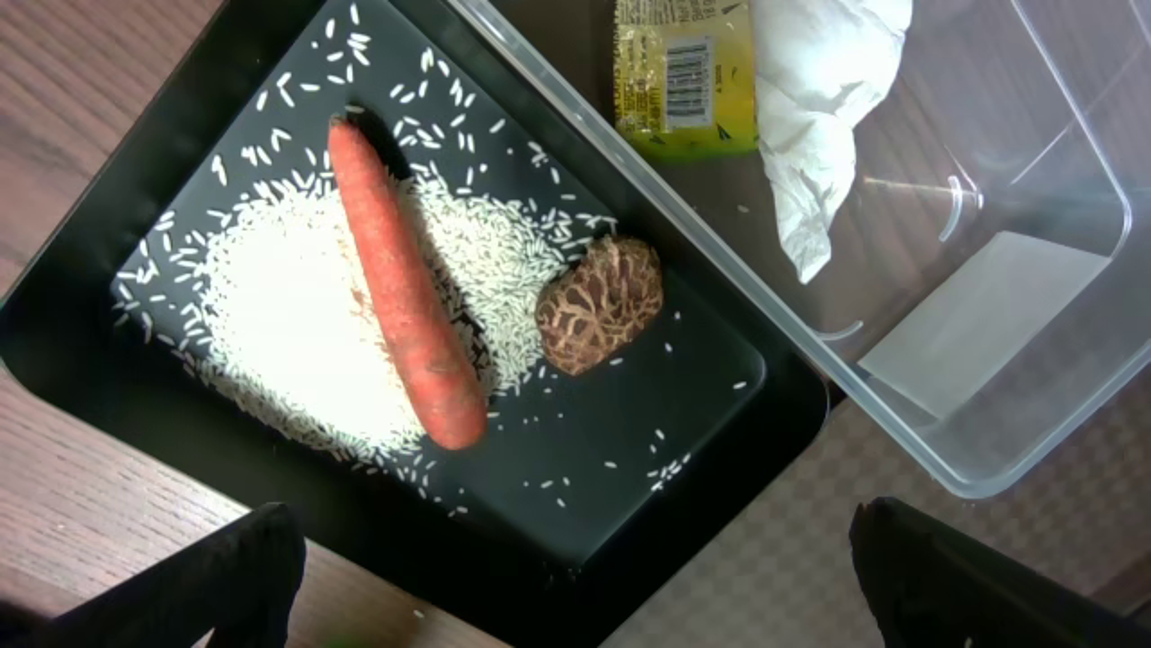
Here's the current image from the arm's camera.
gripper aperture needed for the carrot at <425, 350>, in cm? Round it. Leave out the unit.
2
